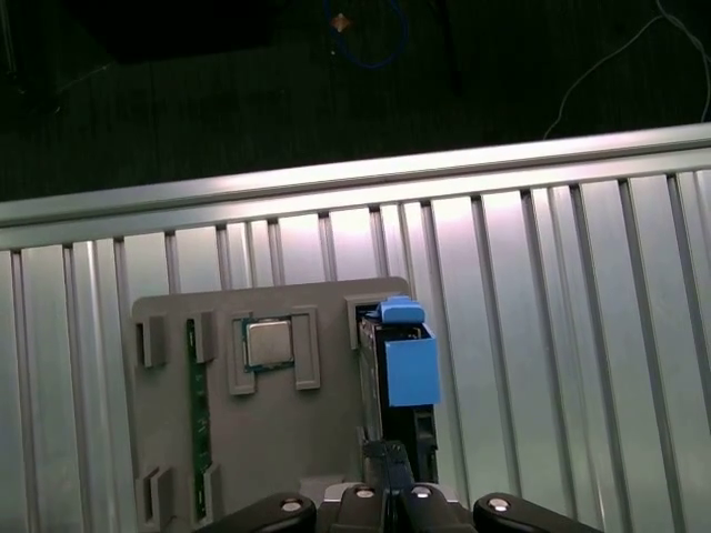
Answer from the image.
Please determine how far apart the processor chip @ [268, 343] and the disk @ [400, 355] are. Measure in mm. Leave out the unit.
Answer:
161
Please determine how far apart the surface at [243, 310] and the surface at [348, 249] are. Measure in mm. Leave out the unit.
Answer:
90
Please determine how far apart the surface at [316, 131] and the green memory stick @ [198, 422] are. Measure in mm. Leave out the unit.
Answer:
983
Please determine how far apart the surface at [411, 368] and the surface at [536, 93] are. Measure in mm. Leave out the unit.
Answer:
1234
Please determine how far apart the surface at [664, 493] and the surface at [501, 264] are. Measure in mm. Leave out the unit.
Answer:
210
